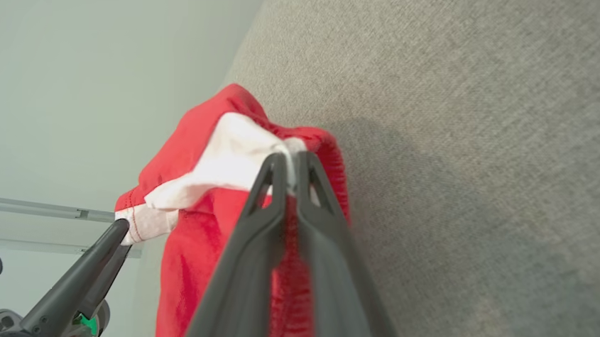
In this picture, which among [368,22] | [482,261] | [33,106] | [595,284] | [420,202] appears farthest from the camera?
[33,106]

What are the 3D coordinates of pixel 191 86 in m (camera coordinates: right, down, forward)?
(-0.254, -0.190, 0.788)

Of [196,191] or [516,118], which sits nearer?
[516,118]

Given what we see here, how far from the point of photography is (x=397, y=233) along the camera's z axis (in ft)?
0.47

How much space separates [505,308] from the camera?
0.356ft

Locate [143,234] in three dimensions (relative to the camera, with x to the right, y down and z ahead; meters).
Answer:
(-0.104, 0.044, 0.231)

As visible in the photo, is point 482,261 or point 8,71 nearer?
point 482,261

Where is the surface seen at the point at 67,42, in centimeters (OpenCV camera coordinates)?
(-45.9, -24.6, 63.5)

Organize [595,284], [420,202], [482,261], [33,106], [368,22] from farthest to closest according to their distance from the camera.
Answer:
[33,106] → [368,22] → [420,202] → [482,261] → [595,284]

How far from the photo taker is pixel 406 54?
147 millimetres

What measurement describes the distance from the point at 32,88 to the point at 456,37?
2.834ft

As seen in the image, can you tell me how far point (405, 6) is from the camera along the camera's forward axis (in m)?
0.15

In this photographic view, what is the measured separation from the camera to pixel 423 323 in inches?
5.11

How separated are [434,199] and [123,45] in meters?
0.72

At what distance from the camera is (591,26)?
0.09 m

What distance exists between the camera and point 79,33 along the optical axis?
62.5cm

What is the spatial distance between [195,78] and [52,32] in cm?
28.9

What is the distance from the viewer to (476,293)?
0.12 metres

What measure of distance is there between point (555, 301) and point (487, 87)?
0.07 m

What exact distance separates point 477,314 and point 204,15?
2.233ft

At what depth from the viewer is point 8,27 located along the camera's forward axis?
1.913 ft

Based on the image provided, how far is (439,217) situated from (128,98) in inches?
31.85
